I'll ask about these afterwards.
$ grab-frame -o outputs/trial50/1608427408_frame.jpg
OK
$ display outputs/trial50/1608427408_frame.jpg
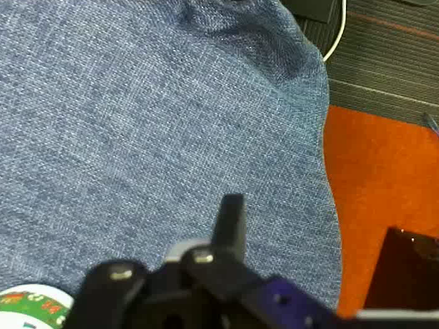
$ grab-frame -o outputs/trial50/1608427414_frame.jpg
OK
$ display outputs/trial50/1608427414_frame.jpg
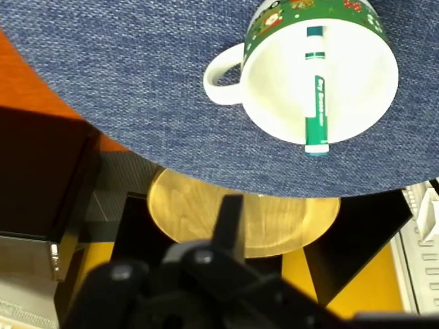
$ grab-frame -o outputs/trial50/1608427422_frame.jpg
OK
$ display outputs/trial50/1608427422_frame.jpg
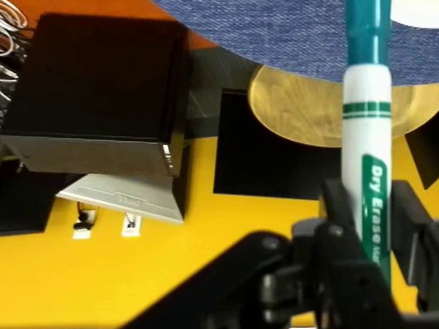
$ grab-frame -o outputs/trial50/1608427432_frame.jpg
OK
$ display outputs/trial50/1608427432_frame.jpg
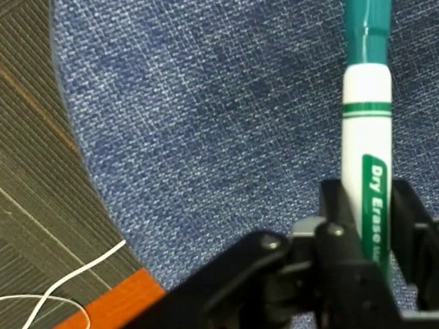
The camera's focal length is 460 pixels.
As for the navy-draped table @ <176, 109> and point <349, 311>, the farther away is the navy-draped table @ <176, 109>.
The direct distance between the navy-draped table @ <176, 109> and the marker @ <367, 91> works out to 0.142 m.
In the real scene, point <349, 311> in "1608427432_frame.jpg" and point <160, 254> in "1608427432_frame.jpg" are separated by 0.233 m, point to point.
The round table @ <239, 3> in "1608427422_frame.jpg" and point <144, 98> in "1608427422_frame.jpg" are 0.897 m apart.
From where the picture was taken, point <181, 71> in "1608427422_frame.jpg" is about 1.391 m away.
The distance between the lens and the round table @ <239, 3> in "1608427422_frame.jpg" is 0.426 m.
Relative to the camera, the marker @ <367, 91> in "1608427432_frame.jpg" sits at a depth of 0.153 m.
